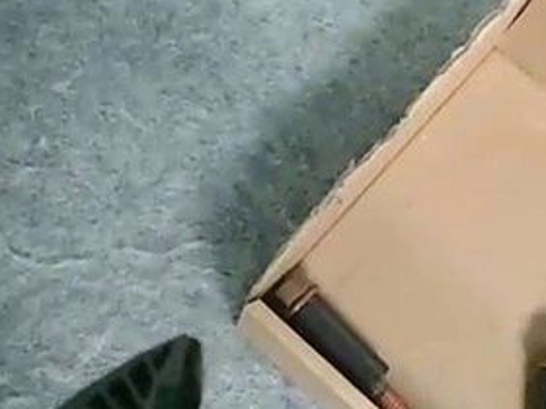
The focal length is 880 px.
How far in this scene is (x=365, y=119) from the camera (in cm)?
31.5

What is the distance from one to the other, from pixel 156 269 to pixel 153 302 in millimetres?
11

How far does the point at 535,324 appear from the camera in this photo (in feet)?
0.98

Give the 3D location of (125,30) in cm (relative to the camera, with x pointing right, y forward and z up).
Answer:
(-5.3, 31.5, 6.3)

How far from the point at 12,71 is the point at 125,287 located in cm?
8.7

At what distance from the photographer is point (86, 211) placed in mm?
297

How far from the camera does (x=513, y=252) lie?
0.31 m

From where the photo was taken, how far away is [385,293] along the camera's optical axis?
0.975 feet

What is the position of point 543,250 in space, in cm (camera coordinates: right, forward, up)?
(9.4, 30.7, -1.6)

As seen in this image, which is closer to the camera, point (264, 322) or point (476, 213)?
point (264, 322)

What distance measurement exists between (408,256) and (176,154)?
8.7cm

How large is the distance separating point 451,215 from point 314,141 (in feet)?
0.18

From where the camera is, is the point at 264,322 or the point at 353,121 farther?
the point at 353,121

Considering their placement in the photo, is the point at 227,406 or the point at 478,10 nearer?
the point at 227,406

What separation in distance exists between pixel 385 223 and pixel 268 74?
0.07 metres

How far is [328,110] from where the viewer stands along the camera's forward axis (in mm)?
315

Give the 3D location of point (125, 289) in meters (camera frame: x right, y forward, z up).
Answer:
(-0.049, 0.291, -0.028)

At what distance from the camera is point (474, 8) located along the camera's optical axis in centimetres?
33.1

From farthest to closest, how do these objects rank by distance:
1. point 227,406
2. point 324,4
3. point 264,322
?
point 324,4, point 227,406, point 264,322

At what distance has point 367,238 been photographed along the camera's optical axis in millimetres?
302

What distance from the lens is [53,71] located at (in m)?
0.31

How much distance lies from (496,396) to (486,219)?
61 millimetres

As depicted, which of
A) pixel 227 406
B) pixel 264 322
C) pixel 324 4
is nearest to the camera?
pixel 264 322
